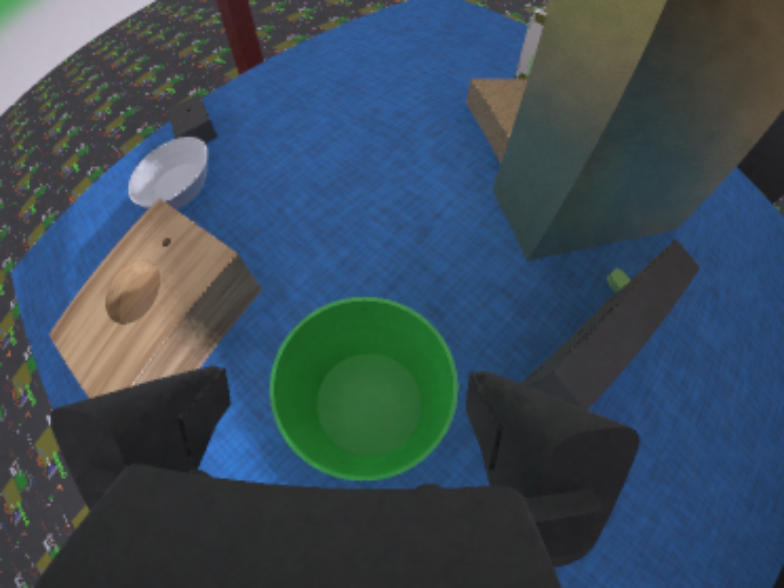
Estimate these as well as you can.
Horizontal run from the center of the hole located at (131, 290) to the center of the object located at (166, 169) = 14 cm
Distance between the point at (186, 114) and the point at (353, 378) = 32 cm
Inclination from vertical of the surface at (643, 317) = 90°
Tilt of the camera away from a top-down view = 25°
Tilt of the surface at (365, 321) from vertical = 9°
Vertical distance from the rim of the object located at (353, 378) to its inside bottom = 6 cm
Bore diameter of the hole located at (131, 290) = 5 cm
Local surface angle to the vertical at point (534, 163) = 0°
